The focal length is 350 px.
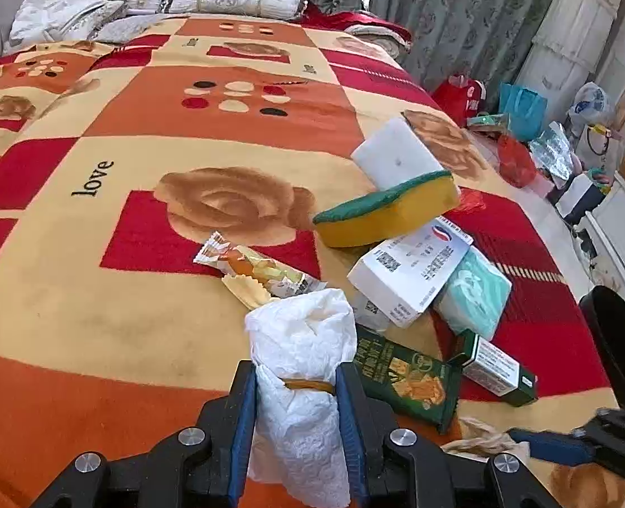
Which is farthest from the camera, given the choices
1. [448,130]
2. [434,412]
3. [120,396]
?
[448,130]

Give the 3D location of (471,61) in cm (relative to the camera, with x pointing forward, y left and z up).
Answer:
(196.2, -110.3, 136.4)

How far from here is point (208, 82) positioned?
45.4 cm

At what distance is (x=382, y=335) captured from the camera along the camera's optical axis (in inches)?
8.82

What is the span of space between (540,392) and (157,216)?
1.115 feet

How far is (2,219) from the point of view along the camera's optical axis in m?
0.214

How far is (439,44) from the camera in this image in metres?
1.859

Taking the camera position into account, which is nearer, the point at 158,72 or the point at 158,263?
the point at 158,263

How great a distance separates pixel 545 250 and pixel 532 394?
0.245 m

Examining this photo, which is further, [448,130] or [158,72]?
[448,130]

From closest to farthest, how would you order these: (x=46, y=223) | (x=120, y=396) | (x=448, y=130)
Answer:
(x=120, y=396) → (x=46, y=223) → (x=448, y=130)

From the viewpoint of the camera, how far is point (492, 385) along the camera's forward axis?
0.205m

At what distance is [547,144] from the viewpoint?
173.3 centimetres

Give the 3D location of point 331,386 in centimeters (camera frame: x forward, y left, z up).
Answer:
(10.9, -0.7, -4.4)

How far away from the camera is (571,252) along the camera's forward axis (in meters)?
1.416

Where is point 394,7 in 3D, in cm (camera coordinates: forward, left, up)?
(163.9, -49.8, 147.5)

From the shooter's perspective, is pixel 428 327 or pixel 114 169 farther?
pixel 114 169

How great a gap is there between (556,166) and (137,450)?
225.6 cm

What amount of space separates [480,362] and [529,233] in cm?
26.2

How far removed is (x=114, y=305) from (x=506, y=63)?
269.3 cm

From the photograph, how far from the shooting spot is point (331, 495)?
0.313 feet

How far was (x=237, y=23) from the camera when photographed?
80.6 centimetres

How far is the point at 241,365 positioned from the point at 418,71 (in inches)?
93.55
